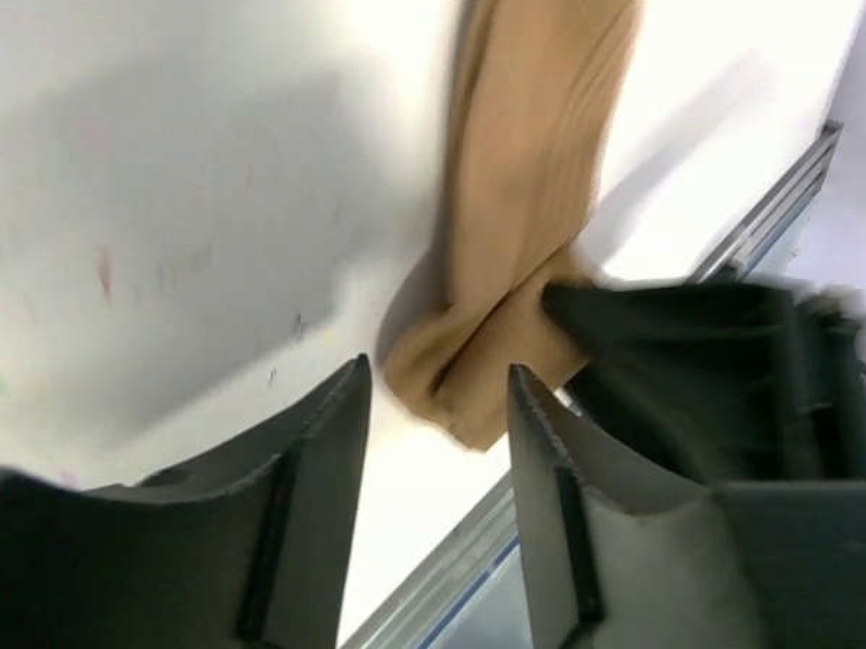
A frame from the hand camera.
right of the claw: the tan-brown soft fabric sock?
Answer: yes
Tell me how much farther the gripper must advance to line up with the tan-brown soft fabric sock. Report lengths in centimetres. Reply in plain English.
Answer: 7.9 cm forward.
